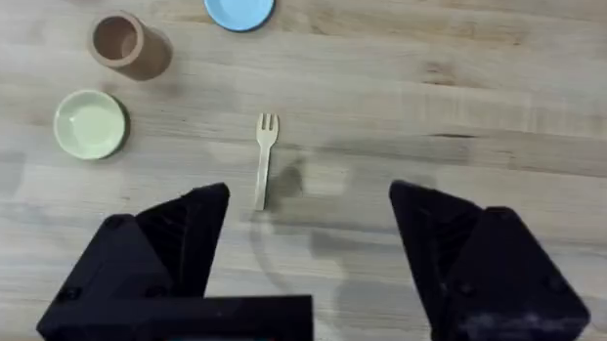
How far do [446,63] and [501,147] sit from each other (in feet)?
0.38

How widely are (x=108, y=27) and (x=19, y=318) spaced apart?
1.138 feet

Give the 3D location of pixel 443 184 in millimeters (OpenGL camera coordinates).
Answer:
(162, -16, -414)

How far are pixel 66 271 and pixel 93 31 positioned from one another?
0.889 ft

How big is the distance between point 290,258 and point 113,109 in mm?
264

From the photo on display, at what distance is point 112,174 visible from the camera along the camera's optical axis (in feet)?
1.36

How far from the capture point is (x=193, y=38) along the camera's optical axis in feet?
1.36

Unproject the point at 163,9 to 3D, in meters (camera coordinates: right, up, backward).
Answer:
(-0.163, 0.188, -0.414)

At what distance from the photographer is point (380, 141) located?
16.30 inches

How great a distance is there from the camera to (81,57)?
0.41 m

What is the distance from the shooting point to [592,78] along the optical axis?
412 mm

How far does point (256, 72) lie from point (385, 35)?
0.16m

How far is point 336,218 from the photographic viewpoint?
415 mm

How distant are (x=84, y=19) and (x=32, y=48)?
2.72 inches

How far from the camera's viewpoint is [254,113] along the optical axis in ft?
1.36

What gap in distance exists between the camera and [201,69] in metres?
0.41

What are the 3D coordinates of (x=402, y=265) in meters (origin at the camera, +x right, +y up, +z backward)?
(0.114, -0.110, -0.415)

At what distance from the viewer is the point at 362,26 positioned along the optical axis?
16.26 inches
